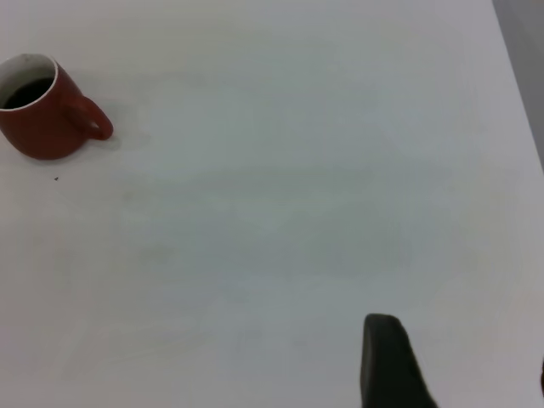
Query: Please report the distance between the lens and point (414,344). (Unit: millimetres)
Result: 464 mm.
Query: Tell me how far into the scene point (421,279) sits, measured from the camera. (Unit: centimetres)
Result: 49 cm.
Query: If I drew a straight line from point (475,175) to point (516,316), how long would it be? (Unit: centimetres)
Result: 15 cm.
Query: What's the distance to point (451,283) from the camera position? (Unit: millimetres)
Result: 489 mm.
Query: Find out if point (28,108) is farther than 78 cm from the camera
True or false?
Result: False.
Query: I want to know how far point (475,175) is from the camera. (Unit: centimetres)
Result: 54 cm.
